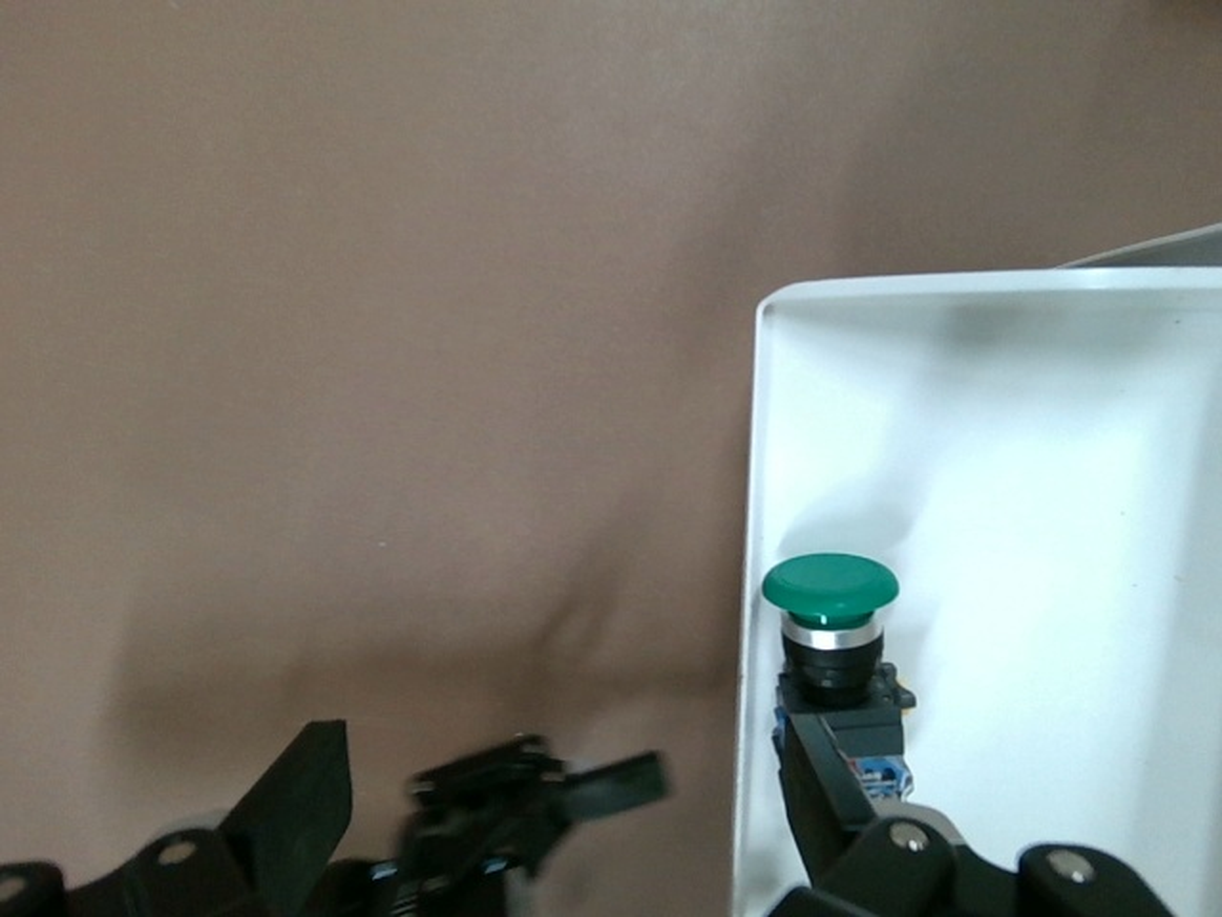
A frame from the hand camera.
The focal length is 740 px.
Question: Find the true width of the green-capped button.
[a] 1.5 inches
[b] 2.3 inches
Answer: [a]

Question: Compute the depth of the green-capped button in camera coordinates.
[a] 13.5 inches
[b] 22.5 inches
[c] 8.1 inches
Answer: [c]

